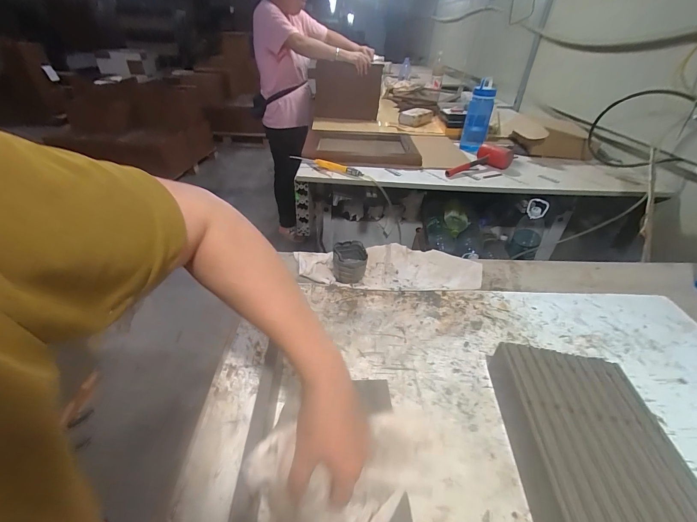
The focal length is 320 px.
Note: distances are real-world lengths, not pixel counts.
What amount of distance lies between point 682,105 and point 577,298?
37.98 inches

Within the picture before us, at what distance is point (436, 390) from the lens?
456 mm

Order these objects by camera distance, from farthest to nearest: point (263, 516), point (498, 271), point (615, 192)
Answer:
point (615, 192) > point (498, 271) > point (263, 516)

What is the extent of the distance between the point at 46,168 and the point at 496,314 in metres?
0.618

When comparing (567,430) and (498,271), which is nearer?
(567,430)

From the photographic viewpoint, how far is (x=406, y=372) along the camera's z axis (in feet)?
1.561

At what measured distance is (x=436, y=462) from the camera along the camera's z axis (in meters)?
0.378

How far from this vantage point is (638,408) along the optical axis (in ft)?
1.245

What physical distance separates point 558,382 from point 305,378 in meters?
0.327

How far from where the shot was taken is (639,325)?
571 millimetres

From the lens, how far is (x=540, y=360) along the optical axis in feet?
1.409

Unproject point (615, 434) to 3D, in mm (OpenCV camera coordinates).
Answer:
(297, 193, 355)

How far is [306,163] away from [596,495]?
3.917 feet

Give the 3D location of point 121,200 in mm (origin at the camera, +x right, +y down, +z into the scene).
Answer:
(-152, -41, 214)

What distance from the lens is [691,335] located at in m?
0.559

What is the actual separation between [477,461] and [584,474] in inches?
4.14

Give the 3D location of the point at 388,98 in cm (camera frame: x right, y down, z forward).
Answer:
(28.2, -115.7, 228.0)

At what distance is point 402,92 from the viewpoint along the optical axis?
7.268 ft

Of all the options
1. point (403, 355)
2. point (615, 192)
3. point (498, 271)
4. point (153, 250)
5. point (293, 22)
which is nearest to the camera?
point (153, 250)

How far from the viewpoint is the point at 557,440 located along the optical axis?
0.347 meters

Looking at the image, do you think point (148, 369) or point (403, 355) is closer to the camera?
point (403, 355)

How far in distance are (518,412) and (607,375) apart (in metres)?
0.122
